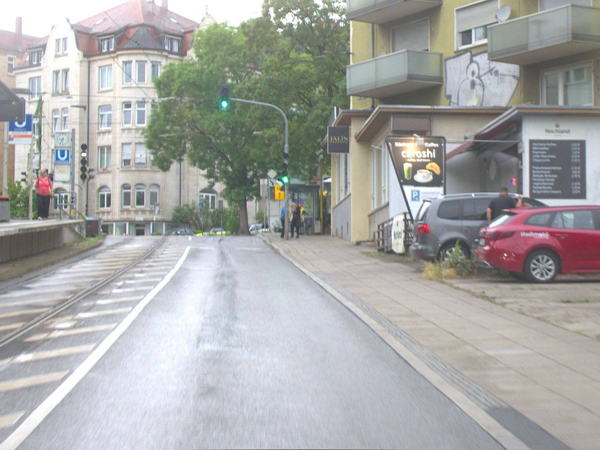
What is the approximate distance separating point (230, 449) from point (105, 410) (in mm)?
1730

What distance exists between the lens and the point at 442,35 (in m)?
45.1

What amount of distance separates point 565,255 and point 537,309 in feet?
19.6

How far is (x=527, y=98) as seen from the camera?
40961 millimetres

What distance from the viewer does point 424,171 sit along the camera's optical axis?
32620 millimetres

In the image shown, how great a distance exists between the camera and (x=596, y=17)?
3699 centimetres

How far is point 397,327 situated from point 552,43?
23665mm

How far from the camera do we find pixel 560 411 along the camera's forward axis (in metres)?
9.34

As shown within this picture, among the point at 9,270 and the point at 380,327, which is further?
the point at 9,270

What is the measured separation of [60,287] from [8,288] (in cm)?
86

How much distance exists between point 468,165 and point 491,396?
1203 inches

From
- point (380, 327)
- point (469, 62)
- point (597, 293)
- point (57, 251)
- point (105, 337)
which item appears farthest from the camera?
point (469, 62)

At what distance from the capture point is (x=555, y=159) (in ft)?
110

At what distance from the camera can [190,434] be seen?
8316mm

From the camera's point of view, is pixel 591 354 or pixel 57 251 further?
pixel 57 251

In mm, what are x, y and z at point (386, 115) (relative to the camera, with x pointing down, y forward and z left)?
(-3526, 41777, -2801)

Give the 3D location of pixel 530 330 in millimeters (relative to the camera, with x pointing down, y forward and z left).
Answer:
(1235, 15211, -2719)

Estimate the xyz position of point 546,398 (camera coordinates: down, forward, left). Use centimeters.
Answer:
(135, 1006, -193)

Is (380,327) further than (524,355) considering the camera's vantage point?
Yes

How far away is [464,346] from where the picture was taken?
13.7m

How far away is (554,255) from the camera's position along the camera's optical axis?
23.6m

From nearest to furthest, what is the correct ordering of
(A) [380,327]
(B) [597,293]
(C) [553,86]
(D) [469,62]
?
1. (A) [380,327]
2. (B) [597,293]
3. (C) [553,86]
4. (D) [469,62]

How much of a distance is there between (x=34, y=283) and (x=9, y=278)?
1.63 m
